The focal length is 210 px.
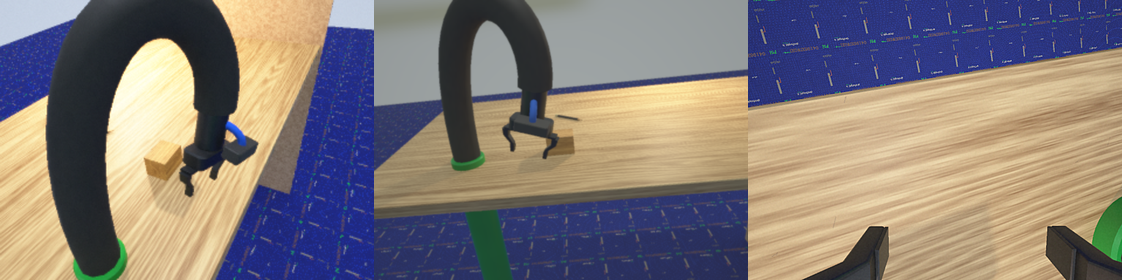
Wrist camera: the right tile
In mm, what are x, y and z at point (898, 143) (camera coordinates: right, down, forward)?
(-25, 2, 140)

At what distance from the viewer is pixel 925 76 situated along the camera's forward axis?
1.071m

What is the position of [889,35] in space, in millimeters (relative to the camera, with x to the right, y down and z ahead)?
(-220, -510, 1002)

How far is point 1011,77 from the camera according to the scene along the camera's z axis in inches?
6.12

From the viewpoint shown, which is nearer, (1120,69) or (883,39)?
(1120,69)

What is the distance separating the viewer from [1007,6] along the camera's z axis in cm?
113.9

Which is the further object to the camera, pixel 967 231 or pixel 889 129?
pixel 967 231

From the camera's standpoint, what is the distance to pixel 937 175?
0.150 meters

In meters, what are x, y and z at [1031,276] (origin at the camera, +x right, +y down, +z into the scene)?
(0.086, 0.123, 0.184)

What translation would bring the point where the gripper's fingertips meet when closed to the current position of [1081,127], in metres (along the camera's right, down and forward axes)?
(0.113, -0.055, 0.089)

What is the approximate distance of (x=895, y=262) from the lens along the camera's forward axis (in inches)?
5.89

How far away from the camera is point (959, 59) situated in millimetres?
1106

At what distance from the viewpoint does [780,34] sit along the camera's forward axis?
0.889 metres

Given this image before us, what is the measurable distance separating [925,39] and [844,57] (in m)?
0.403

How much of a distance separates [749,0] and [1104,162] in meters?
1.278

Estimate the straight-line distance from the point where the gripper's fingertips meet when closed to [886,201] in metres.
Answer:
0.071

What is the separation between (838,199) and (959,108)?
102 mm

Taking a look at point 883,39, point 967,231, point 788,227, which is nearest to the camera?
point 788,227

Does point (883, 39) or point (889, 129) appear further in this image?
point (883, 39)

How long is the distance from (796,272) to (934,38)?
3.649 feet

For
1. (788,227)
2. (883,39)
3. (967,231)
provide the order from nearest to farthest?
1. (788,227)
2. (967,231)
3. (883,39)

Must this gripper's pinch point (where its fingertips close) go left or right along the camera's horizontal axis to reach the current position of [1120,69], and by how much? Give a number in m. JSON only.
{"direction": "right", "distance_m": 0.149}

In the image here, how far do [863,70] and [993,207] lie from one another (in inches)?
39.12

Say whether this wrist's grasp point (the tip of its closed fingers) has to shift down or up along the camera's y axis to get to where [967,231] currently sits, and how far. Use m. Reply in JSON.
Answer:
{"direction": "down", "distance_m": 0.028}

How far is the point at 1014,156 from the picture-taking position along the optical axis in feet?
0.540

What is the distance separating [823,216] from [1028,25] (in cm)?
140.9

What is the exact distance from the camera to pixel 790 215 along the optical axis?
12.8 centimetres
